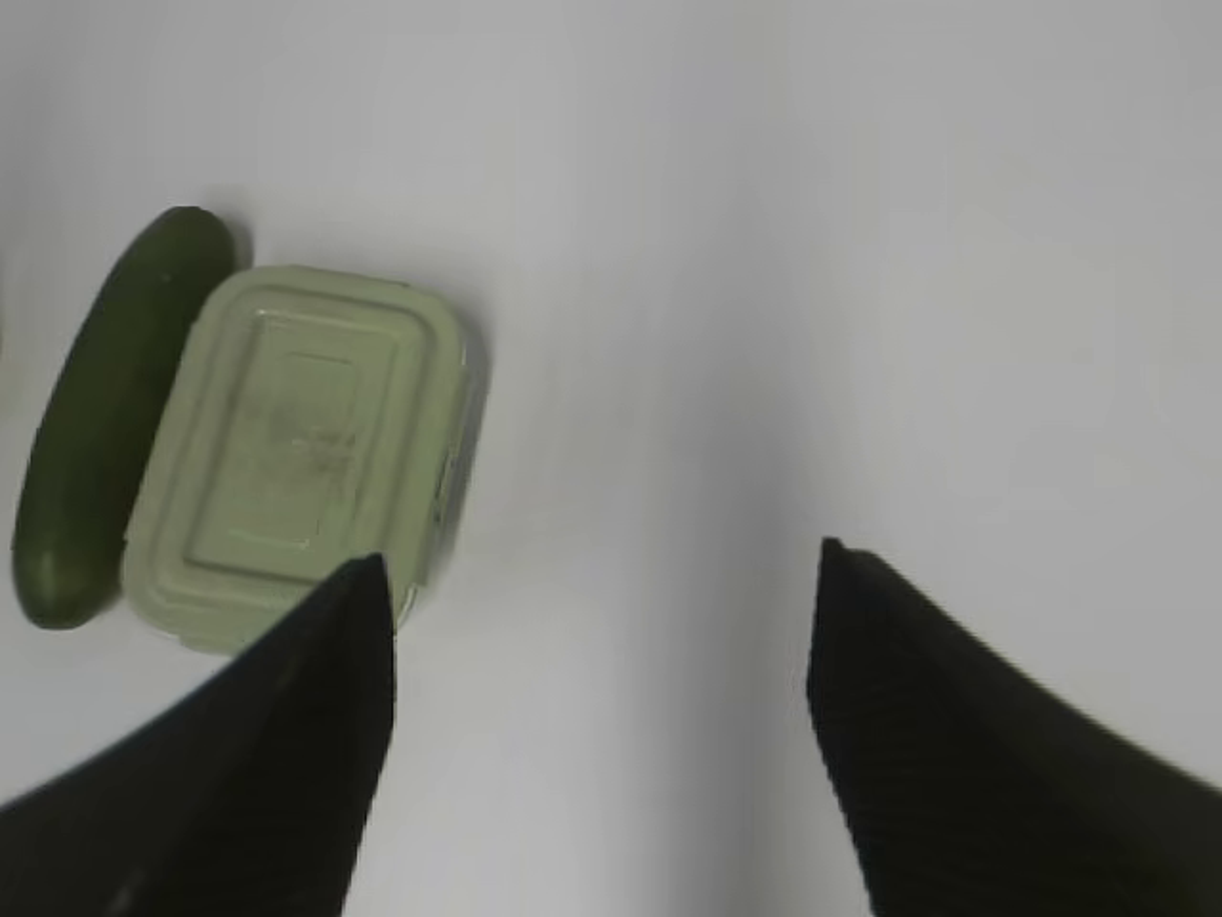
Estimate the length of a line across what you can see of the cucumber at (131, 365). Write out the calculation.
True size ≈ 17.5 cm
Edge pixels: (35, 623), (191, 206)
Size in pixels = √((191 - 35)² + (623 - 206)²) = 445 px
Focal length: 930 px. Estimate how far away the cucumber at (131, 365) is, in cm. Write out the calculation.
Distance = focal length · true size / size in pixels = 930 · 17.5 / 445 = 36.6 cm
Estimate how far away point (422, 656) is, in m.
0.38
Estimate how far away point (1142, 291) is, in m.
0.44
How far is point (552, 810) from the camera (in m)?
0.37
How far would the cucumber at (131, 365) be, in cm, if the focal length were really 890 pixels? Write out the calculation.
Distance = focal length · true size / size in pixels = 890 · 17.5 / 445 = 35.0 cm
